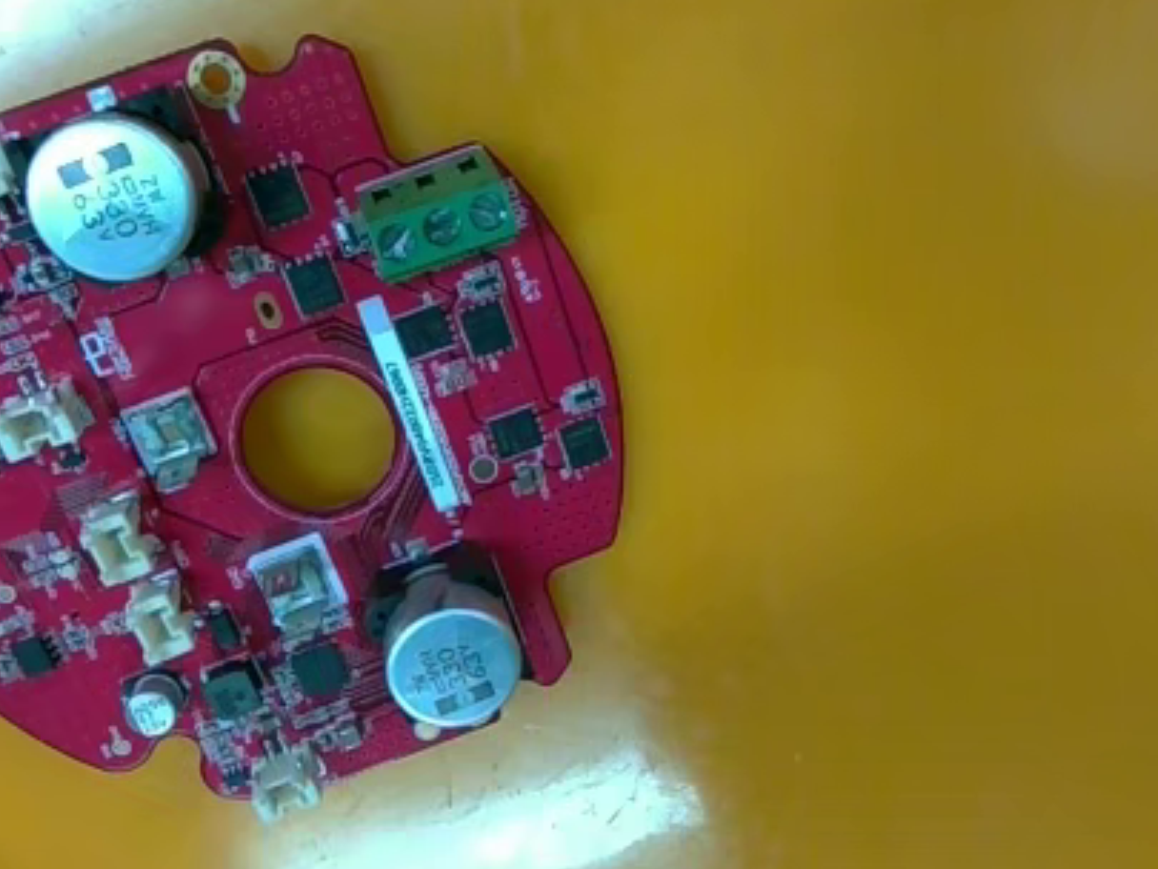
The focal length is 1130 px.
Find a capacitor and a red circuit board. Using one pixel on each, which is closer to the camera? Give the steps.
Capacitor: at (110, 198), depth ≈ 10.8 cm
Red circuit board: at (10, 553), depth ≈ 13.5 cm
Compare the depths: 10.8 < 13.5
Closer: capacitor
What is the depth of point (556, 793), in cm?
16.7
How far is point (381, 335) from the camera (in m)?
0.133
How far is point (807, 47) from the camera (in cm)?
12.9
